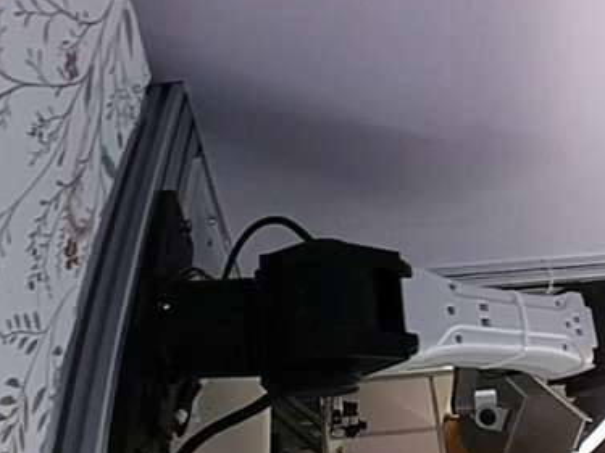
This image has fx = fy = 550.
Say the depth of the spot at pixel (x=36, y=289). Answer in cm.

Close to 20.8 cm.

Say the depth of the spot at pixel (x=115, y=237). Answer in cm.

About 29.8 cm from the camera.

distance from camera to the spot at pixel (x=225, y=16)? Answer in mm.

415 mm or so.

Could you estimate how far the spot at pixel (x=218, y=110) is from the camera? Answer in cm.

Estimated at 48.5 cm.

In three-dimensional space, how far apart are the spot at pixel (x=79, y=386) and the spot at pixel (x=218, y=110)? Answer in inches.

Roughly 12.1 in in a straight line.

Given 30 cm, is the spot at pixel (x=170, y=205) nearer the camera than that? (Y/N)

N.

